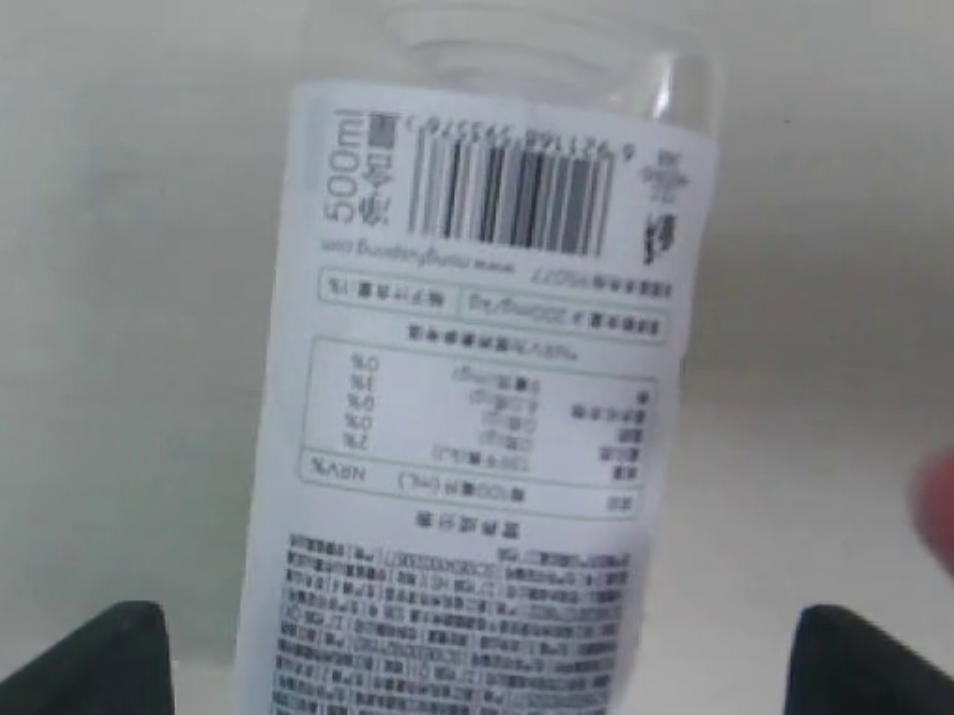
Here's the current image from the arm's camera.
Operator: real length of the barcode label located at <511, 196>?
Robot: 2.5 centimetres end to end.
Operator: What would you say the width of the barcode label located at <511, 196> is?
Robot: I'd estimate 1.3 centimetres.
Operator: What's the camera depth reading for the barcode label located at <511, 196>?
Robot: Around 11.7 centimetres.
